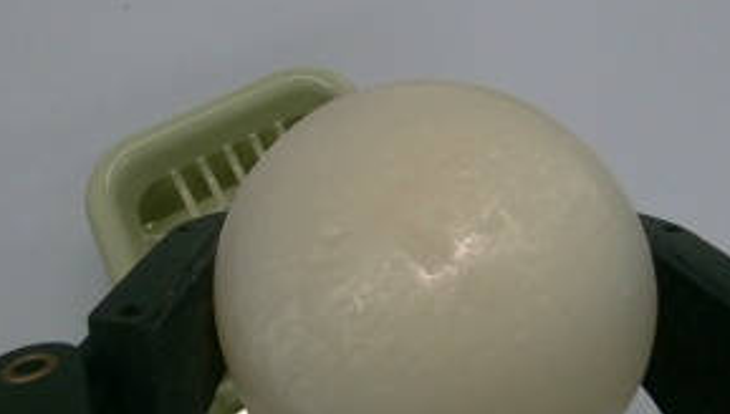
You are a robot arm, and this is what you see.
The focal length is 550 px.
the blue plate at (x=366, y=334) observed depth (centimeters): Not visible.
distance from camera to the pale green slatted dish at (x=195, y=170) (centimeters): 16.9
cream-white ball position in the image: (x=435, y=296)
